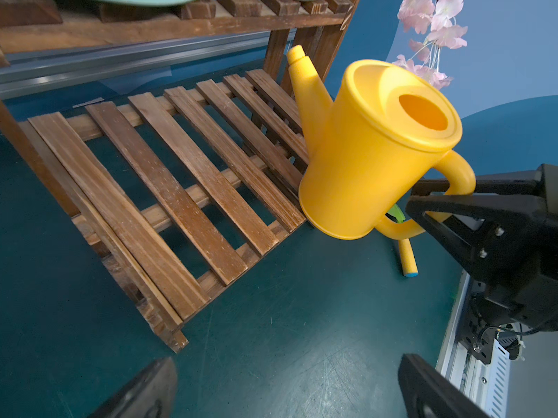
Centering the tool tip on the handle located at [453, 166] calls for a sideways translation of 12.5 cm to the right.
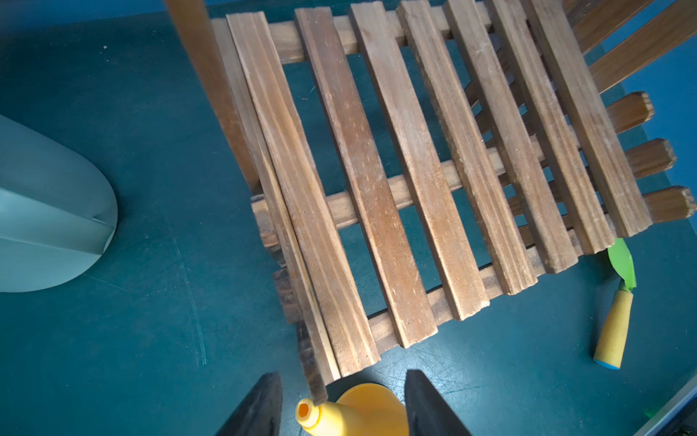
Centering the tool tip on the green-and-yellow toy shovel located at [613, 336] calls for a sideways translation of 36.8 cm to the right.
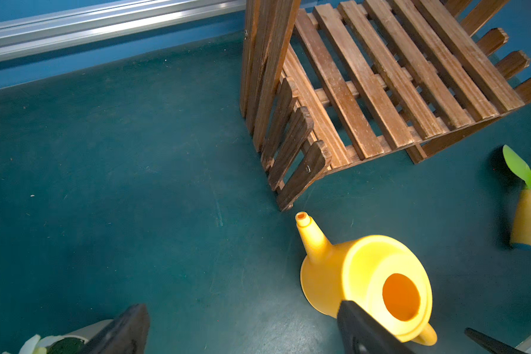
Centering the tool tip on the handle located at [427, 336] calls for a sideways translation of 20.8 cm to the right.
